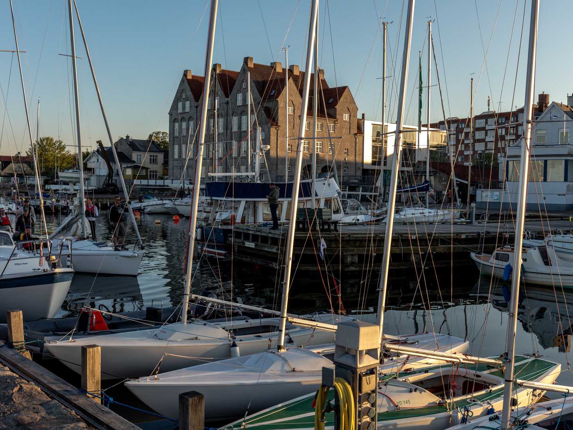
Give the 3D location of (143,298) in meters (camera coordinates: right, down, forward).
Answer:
(-5.14, 3.01, 19.72)

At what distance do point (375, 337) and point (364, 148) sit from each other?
226ft

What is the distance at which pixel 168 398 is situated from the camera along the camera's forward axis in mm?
8561

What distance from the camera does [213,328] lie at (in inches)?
442

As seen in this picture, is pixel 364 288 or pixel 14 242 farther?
pixel 364 288

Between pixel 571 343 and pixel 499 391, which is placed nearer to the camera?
pixel 499 391

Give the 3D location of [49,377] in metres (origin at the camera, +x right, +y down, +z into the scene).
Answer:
(-3.54, 2.42, 8.16)

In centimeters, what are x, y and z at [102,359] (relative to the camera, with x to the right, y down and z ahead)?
(-339, 265, 1006)

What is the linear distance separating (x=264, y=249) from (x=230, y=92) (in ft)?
158

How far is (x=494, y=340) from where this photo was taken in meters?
15.4

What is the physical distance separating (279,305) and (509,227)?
18.9 m

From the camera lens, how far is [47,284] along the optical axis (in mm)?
14348

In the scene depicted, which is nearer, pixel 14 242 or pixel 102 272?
pixel 14 242

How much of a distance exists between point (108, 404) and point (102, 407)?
1748 mm

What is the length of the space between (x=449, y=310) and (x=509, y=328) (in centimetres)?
1256

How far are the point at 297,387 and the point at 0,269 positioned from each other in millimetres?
9431

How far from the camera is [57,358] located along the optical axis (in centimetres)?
997

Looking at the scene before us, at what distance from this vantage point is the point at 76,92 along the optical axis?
23027mm

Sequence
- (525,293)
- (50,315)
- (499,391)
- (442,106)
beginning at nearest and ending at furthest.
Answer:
(499,391) → (50,315) → (525,293) → (442,106)

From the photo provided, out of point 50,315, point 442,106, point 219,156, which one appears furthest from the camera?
point 219,156

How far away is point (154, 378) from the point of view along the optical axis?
341 inches

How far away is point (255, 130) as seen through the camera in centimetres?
6266

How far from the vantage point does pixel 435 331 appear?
1626 centimetres
